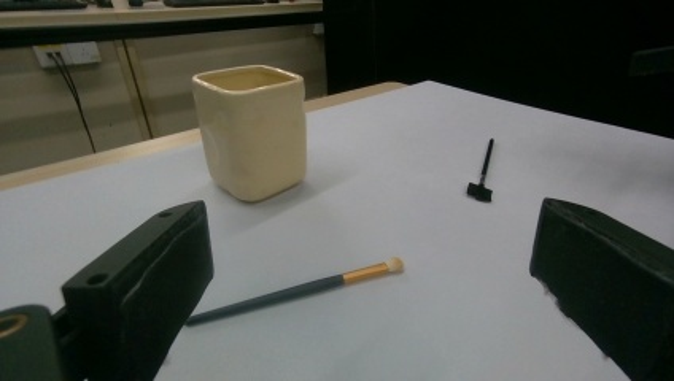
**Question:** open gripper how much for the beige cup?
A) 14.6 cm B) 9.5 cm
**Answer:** B)

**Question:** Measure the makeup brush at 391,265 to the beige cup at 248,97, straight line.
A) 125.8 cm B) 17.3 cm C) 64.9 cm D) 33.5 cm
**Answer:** B)

